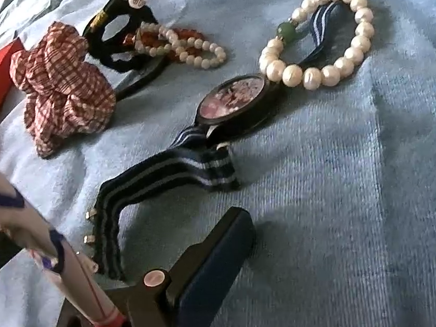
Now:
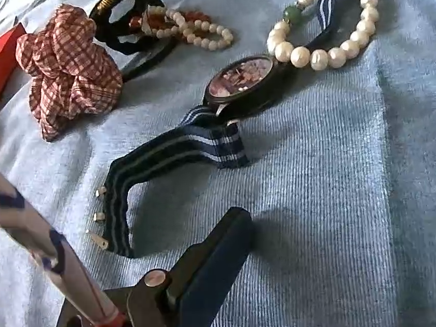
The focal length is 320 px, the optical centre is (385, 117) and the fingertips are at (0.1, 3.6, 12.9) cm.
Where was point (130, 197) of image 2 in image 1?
[122, 219]
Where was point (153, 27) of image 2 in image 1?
[147, 45]
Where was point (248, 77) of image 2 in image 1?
[239, 97]
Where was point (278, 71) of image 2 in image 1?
[270, 90]
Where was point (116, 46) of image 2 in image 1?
[109, 64]
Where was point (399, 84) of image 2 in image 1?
[395, 102]
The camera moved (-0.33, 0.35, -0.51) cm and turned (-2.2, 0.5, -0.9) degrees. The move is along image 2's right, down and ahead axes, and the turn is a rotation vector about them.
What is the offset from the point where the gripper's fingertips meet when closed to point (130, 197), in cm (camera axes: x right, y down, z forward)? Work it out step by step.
Same point in image 1: (122, 219)
Lens distortion: too large to triangulate
Depth ≈ 10.9 cm
Right of the camera ≈ -11.7 cm
Down from the camera ≈ 3.7 cm
From the fingertips = (right, down, depth) − fingertips = (-11.7, 3.7, 10.9) − (0.1, 3.6, 12.9) = (-11.8, 0.1, -2.0) cm
Between the fingers? no
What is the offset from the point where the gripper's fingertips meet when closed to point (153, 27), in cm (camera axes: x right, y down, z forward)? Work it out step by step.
Same point in image 1: (147, 45)
Lens distortion: too large to triangulate
Depth ≈ 16.4 cm
Right of the camera ≈ -15.3 cm
Down from the camera ≈ -5.9 cm
From the fingertips = (right, down, depth) − fingertips = (-15.3, -5.9, 16.4) − (0.1, 3.6, 12.9) = (-15.4, -9.5, 3.5) cm
Between the fingers? no
